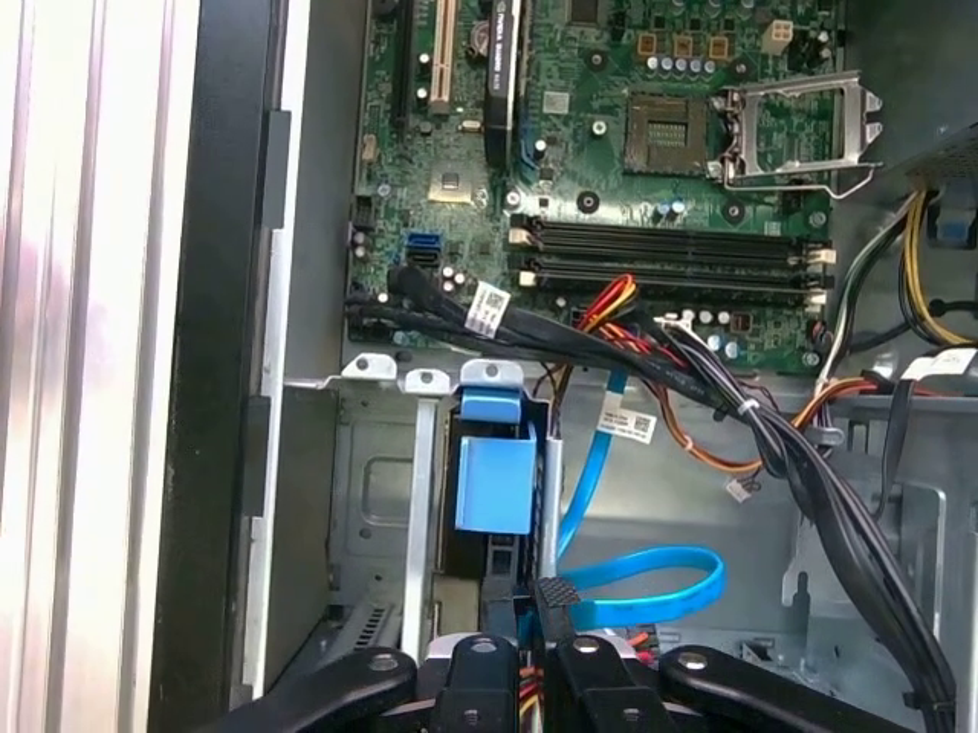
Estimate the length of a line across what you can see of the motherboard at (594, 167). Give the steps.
Actual size ≈ 23.5 cm
Edges: (360, 147), (830, 189)
Size in pixels = √((830 - 360)² + (189 - 147)²) = 472 px
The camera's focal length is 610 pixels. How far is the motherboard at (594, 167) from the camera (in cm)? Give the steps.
Depth = focal length × actual size / size in pixels = 610 × 23.5 / 472 = 30.4 cm
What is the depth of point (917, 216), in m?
0.293
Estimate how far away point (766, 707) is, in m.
0.097
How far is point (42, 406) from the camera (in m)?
0.334
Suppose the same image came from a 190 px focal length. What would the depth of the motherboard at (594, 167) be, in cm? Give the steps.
Depth = focal length × actual size / size in pixels = 190 × 23.5 / 472 = 9.5 cm
